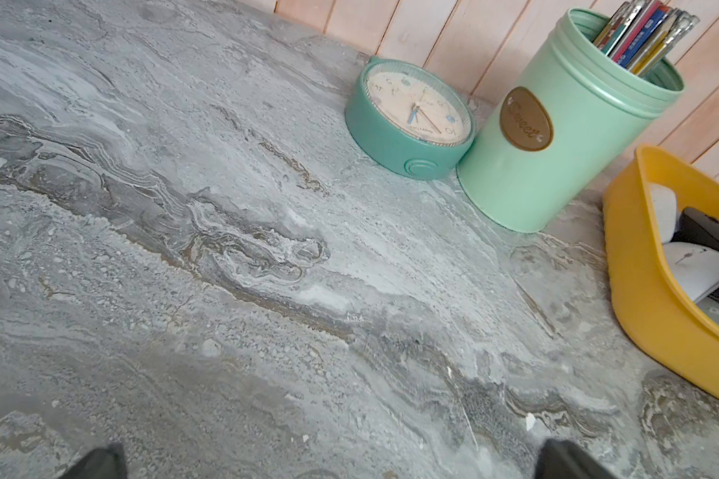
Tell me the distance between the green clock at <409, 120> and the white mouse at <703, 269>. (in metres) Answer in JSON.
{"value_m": 0.273}
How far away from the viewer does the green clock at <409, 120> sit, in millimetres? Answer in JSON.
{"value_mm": 395}
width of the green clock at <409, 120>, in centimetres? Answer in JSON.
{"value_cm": 11.1}
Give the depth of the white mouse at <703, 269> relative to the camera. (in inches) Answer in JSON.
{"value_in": 14.4}
